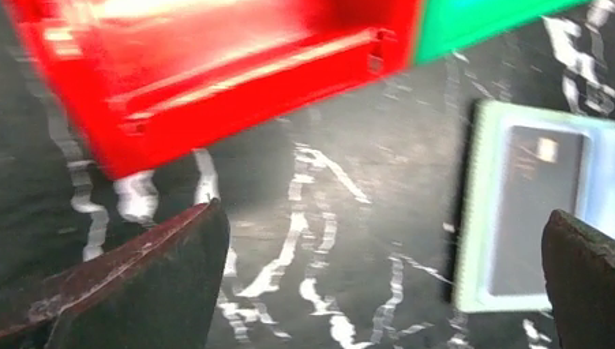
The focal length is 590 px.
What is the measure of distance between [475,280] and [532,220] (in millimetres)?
43

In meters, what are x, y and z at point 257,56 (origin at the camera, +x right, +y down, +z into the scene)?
(-0.019, -0.047, 0.238)

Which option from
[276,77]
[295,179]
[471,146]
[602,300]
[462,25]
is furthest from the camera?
[471,146]

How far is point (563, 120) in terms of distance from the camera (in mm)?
293

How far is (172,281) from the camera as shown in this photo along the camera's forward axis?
0.383 feet

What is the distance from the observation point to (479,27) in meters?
0.24

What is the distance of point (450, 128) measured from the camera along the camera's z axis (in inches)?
11.04

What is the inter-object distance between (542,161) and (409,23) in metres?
0.12

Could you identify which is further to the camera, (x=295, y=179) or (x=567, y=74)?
(x=567, y=74)

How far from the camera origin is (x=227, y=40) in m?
0.25

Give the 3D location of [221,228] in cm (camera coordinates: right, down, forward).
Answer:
(-2.1, 1.3, 15.1)

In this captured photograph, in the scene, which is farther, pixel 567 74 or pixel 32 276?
pixel 567 74

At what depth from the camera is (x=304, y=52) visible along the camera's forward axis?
0.21m

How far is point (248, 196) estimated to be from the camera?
26.0 centimetres

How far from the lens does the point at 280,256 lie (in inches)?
10.52

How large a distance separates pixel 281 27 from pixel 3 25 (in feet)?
0.34

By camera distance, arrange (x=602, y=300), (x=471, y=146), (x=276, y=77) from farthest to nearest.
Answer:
1. (x=471, y=146)
2. (x=276, y=77)
3. (x=602, y=300)

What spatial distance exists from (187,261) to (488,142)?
19.2 centimetres

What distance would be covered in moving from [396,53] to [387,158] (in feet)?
0.21

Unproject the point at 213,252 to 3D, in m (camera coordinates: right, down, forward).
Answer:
(-0.021, 0.018, 0.143)

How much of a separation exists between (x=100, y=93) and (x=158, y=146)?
36 millimetres

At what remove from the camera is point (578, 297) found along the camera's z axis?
11.3 centimetres

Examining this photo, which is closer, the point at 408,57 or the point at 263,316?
the point at 408,57
